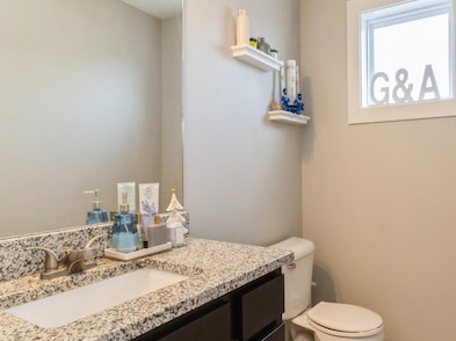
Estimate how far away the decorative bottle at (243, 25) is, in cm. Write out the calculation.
Edge pixels: (242, 9), (242, 45)
Physical size: about 18.5 cm
Size in pixels = 45 - 9 = 36 px
Focal length: about 350 px
Distance = focal length * physical size / size in pixels = 350 * 18.5 / 36 = 179.9 cm
